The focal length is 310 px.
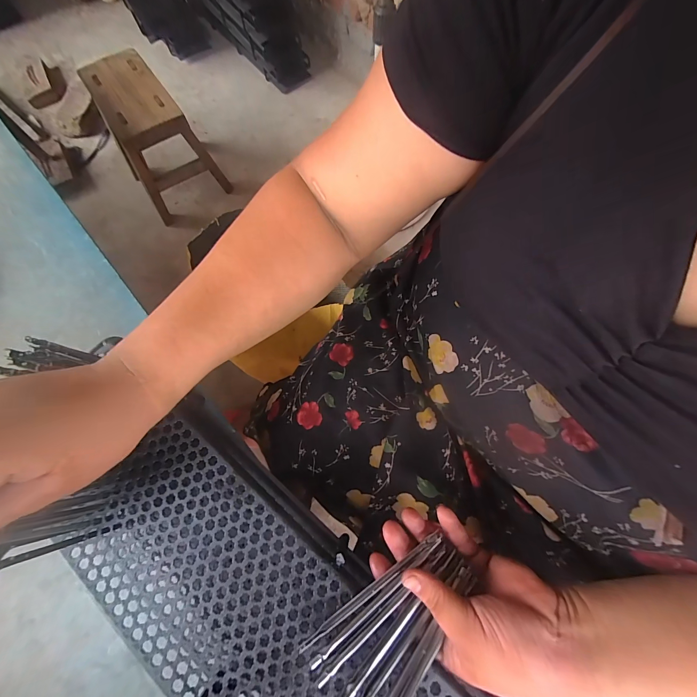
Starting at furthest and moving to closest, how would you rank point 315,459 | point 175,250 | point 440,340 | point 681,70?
1. point 175,250
2. point 315,459
3. point 440,340
4. point 681,70

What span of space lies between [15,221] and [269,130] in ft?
2.912

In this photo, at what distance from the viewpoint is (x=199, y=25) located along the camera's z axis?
1170mm

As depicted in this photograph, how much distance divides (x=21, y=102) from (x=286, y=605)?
1.783 m

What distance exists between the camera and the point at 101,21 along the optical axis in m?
1.198

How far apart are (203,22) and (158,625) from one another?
69.73 inches

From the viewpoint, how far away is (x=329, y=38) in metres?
1.135

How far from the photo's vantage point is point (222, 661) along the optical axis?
236mm

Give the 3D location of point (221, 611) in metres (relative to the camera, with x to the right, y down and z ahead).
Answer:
(-0.098, 0.204, 0.242)

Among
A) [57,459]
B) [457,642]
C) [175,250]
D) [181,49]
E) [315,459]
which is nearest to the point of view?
[57,459]

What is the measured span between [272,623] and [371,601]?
0.255 feet

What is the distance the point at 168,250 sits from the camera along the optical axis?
37.80 inches

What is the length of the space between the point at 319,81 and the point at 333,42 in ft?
0.429

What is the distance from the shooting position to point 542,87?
0.144 metres

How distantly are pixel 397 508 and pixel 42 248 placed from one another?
0.584 meters

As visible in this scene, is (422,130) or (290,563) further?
(290,563)

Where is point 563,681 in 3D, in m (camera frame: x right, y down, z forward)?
(0.136, 0.210, 0.197)

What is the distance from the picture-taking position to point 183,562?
25.4 cm

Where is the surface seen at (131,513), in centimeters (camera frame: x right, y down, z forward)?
(-18.5, 14.0, 26.5)

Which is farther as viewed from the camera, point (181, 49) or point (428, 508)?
point (181, 49)

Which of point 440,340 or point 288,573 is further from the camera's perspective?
point 440,340

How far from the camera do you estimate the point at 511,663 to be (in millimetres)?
201

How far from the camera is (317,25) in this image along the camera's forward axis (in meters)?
1.118
